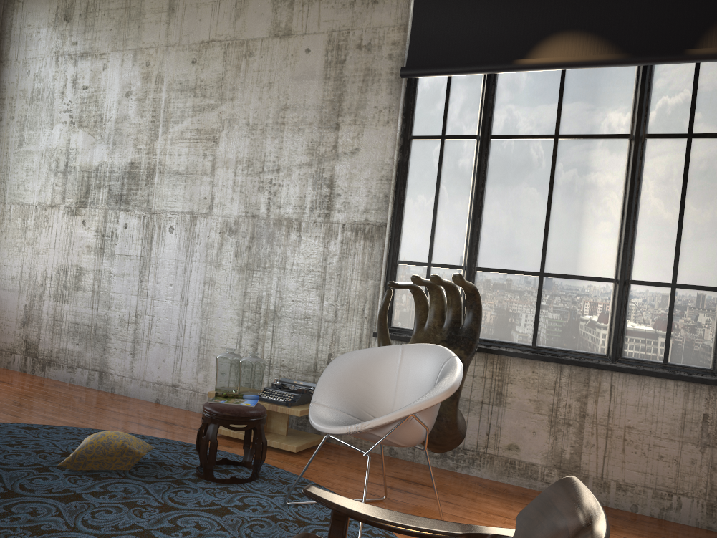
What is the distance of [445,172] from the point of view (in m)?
5.15

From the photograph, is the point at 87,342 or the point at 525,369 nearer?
the point at 525,369

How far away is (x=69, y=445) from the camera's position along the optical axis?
4425 mm

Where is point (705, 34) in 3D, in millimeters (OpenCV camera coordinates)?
(2316, -1560, 4293)

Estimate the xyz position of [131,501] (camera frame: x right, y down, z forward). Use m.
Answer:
(-1.26, 1.29, 3.49)

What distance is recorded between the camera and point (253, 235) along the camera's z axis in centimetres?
578

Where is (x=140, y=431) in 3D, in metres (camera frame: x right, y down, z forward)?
(-1.73, 1.29, 5.01)

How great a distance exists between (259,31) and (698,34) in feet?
11.9

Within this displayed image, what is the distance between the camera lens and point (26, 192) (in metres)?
7.14

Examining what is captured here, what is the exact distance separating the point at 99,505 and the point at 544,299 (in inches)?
129

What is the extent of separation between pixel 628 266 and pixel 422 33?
2.45 metres

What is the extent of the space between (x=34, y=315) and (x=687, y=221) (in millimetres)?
6420

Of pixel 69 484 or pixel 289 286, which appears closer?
pixel 69 484

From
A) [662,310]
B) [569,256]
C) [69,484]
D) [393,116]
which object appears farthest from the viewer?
[393,116]

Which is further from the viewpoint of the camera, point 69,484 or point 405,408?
point 69,484

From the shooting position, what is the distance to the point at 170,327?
6.12 m

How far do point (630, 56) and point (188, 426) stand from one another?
14.5 feet

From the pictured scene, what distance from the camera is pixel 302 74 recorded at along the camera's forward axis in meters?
5.68

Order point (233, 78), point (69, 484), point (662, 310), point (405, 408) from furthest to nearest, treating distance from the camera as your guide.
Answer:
point (233, 78) → point (662, 310) → point (69, 484) → point (405, 408)

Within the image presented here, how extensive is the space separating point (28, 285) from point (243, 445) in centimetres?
402

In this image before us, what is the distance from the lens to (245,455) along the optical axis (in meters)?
4.37

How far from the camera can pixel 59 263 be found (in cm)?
683

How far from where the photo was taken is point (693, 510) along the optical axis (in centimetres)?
413
